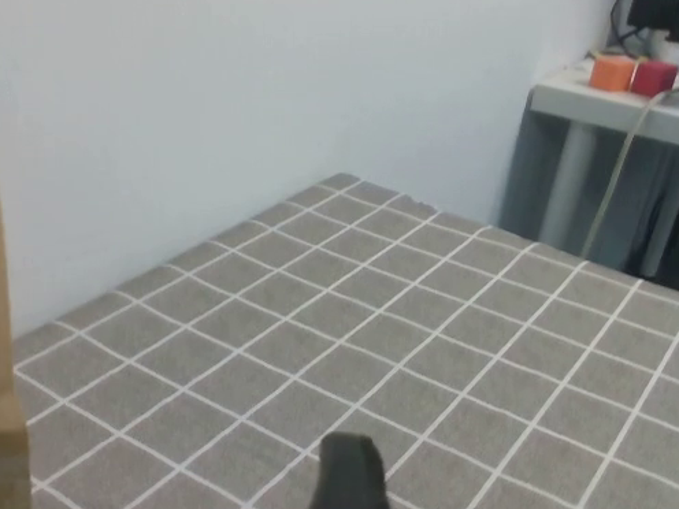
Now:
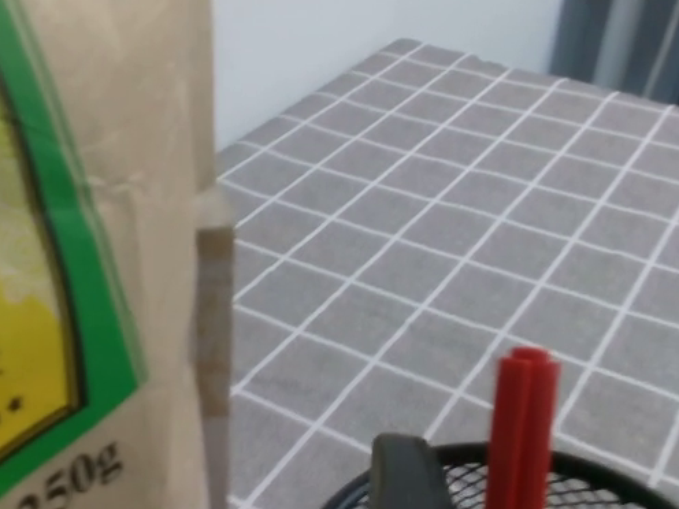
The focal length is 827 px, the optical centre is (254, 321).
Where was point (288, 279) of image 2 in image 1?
[182, 412]
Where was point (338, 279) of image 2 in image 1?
[231, 417]
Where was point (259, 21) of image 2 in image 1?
[195, 154]
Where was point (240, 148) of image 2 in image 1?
[168, 270]
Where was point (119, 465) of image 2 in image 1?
out of view
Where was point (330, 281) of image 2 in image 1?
[223, 417]
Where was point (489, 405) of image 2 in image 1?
out of view
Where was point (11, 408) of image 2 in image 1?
out of view
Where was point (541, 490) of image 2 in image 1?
out of view
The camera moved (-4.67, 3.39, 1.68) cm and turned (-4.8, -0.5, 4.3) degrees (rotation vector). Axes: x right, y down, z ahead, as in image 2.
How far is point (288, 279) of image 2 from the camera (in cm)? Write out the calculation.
In image 1: (182, 412)
Lens distortion: small
With the camera's turn undone = (182, 412) rotated by (4.8, 0.5, -4.3) degrees = (194, 347)
Parallax in x = 194 - 288 = -94 px
Pixels from centre = 194 - 254 = -60 px
Depth = (focal length · move right - pixels from centre · move ahead) / parallax = (827 · (-4.67) - (-60) · 1.68) / (-94) = (-3862.09 - (-100.8)) / (-94) = -3761.29 / (-94) = 40.0 cm
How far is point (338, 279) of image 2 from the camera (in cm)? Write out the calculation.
In image 1: (231, 417)
Lens distortion: small
With the camera's turn undone = (231, 417) rotated by (4.8, 0.5, -4.3) degrees = (243, 349)
Parallax in x = 243 - 338 = -95 px
Pixels from centre = 243 - 254 = -11 px
Depth = (focal length · move right - pixels from centre · move ahead) / parallax = (827 · (-4.67) - (-11) · 1.68) / (-95) = (-3862.09 - (-18.48)) / (-95) = -3843.61 / (-95) = 40.5 cm
